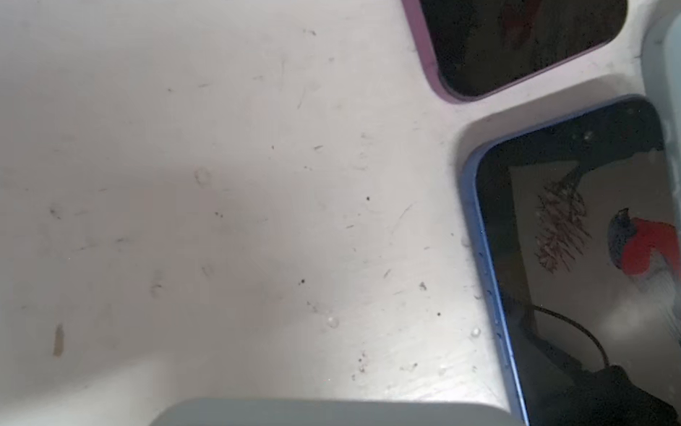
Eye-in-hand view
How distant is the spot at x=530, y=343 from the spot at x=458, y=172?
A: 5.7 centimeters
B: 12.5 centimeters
A: 5.7 centimeters

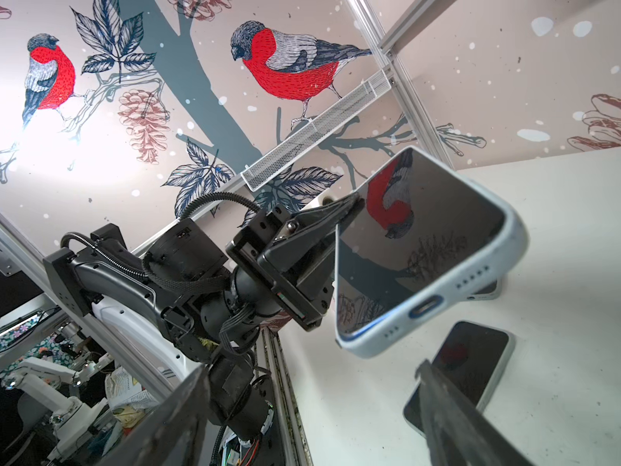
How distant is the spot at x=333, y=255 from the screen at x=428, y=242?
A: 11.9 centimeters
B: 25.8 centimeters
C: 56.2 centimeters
A: 11.9 centimeters

